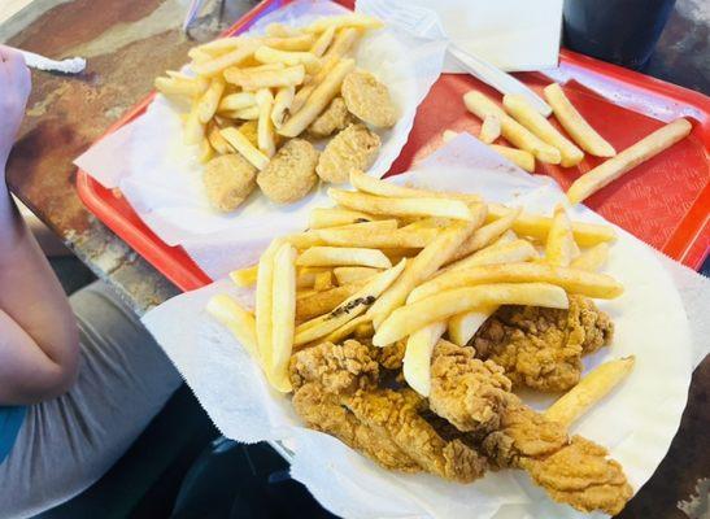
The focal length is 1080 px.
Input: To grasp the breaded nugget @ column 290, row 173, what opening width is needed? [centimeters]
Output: It measures about 4.0 cm.
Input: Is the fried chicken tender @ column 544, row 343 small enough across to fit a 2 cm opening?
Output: No.
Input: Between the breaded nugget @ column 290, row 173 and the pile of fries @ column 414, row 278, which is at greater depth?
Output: Looks like the breaded nugget.
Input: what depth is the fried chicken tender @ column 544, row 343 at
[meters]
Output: Looks like 0.509 m.
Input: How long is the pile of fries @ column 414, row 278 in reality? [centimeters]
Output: I'd guess 19.1 cm.
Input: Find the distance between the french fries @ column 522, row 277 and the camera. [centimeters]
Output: Depth: 50.5 cm.
